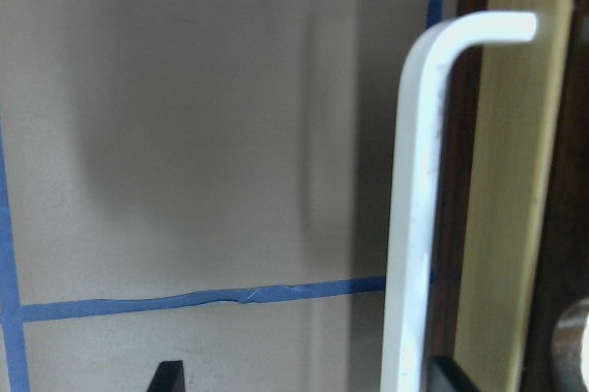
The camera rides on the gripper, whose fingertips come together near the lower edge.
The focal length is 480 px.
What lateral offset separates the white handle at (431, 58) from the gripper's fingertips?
Right by 2.9 centimetres
